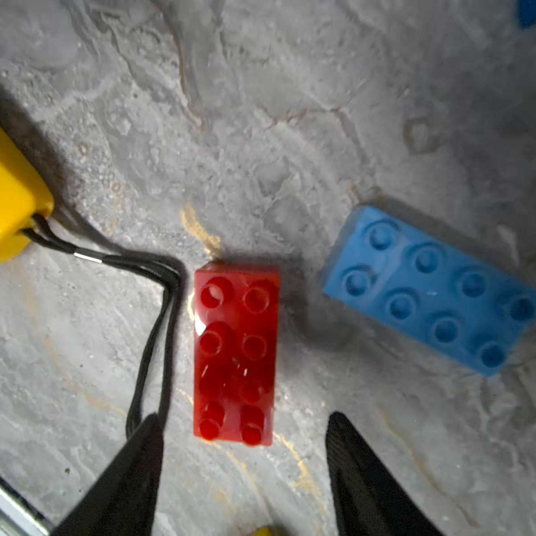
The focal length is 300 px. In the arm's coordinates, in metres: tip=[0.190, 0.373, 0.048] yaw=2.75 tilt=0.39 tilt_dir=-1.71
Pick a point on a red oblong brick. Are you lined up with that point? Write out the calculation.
Red oblong brick: at (235, 353)
Where the gripper would land: (253, 400)
Error right in the image ≈ -0.007 m
Error up in the image ≈ 0.018 m
Image right, in the arm's axes = (cos(yaw), sin(yaw)) = (cos(2.75), sin(2.75)) = (-0.924, 0.382)
Image up, in the arm's axes = (-sin(yaw), cos(yaw)) = (-0.382, -0.924)
Move = error right × image right + error up × image up = -0.007 × (-0.924, 0.382) + 0.018 × (-0.382, -0.924) = (0.000, -0.019) m
New position = tip + move = (0.190, 0.373) + (0.000, -0.019) = (0.190, 0.354) m
Length of the move = √(0.000² + (-0.019)²) = 0.019 m
Lined up (within 0.02 m)? 0.019 < 0.02, so yes
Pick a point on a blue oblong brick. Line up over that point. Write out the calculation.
Blue oblong brick: at (429, 287)
Where the gripper would land: (253, 400)
Error right in the image ≈ 0.059 m
Error up in the image ≈ 0.043 m
Image right, in the arm's axes = (cos(yaw), sin(yaw)) = (cos(2.75), sin(2.75)) = (-0.924, 0.382)
Image up, in the arm's axes = (-sin(yaw), cos(yaw)) = (-0.382, -0.924)
Move = error right × image right + error up × image up = 0.059 × (-0.924, 0.382) + 0.043 × (-0.382, -0.924) = (-0.071, -0.017) m
New position = tip + move = (0.190, 0.373) + (-0.071, -0.017) = (0.119, 0.356) m
Length of the move = √((-0.071)² + (-0.017)²) = 0.073 m
Lined up to begin with (within 0.02 m)? 0.073 ≥ 0.02, so no
